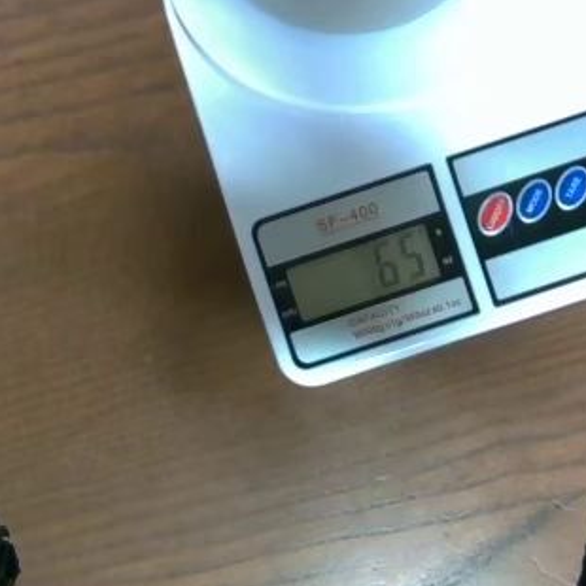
### How far off is the white scale from whoever took this picture? Roughly is fine. Write numbers in words.
twenty-two centimetres

### What does the display measure across? Roughly is fine. Write numbers in words.
two centimetres

### What's your best estimate of how long the display is? Roughly is fine. Write numbers in words.
five centimetres

### Checking: how far is the display from my camera right now? Roughly is fine. Write numbers in words.
twenty-two centimetres

### How much distance lies between the white scale at [431, 131] and the display at [384, 267], point to point? Roughly is fine. Write numbers in words.
five centimetres

